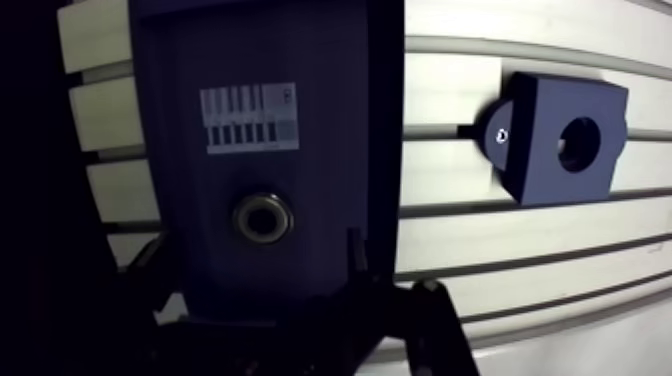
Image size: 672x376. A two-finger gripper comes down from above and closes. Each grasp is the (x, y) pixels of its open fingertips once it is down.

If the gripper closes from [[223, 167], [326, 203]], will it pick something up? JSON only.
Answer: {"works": false, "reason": "slips"}

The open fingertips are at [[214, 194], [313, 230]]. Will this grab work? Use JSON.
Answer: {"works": true}

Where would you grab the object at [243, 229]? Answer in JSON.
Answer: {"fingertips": [[217, 203], [309, 224]]}

